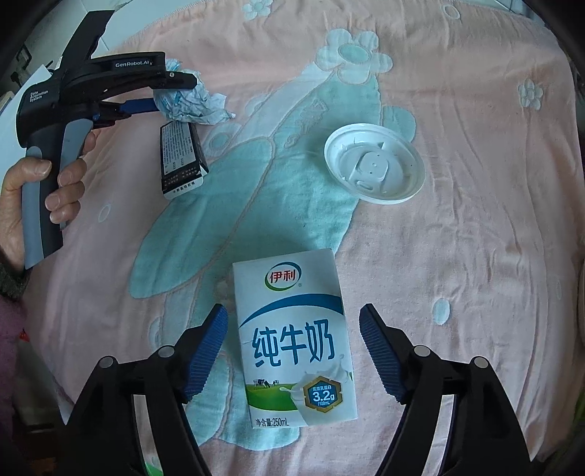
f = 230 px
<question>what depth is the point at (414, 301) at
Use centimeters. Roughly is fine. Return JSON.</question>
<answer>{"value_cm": 15}</answer>
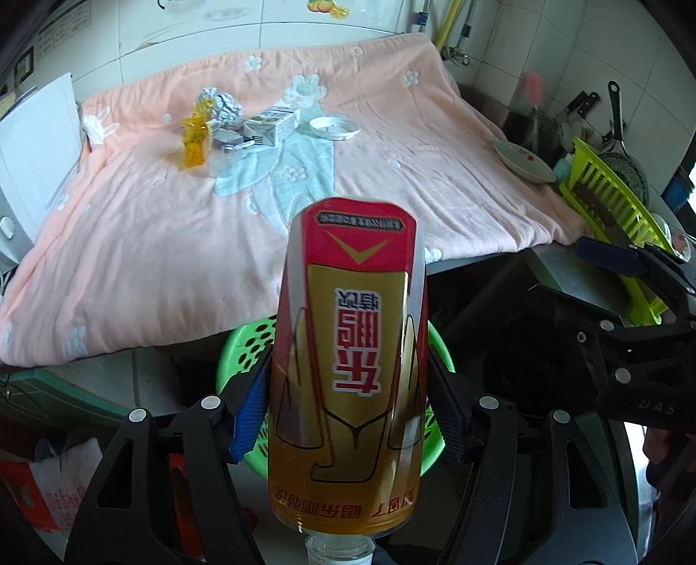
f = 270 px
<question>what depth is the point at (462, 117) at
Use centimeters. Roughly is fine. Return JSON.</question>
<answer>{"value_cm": 54}</answer>
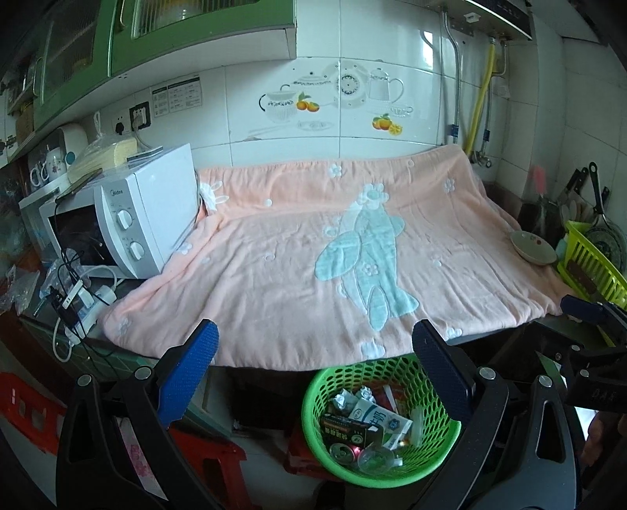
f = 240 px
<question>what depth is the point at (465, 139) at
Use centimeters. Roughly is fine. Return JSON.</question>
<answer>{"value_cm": 65}</answer>
